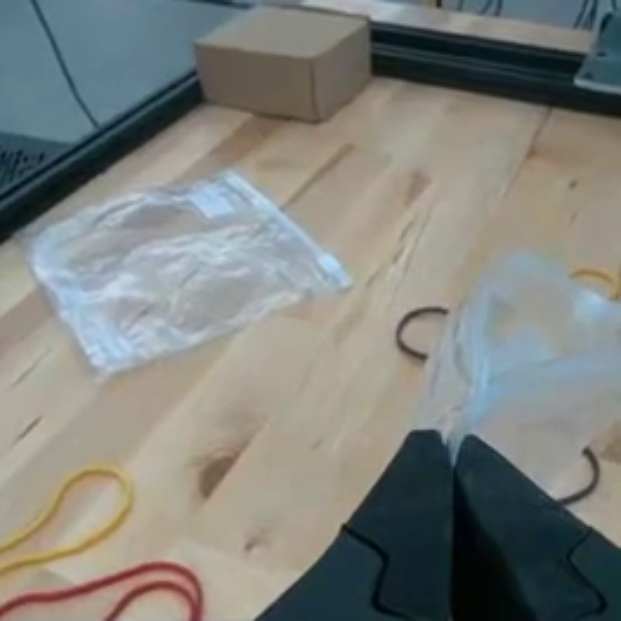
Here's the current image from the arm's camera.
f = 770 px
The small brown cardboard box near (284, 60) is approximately 141 millimeters in width.
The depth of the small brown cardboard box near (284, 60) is 583 millimeters.
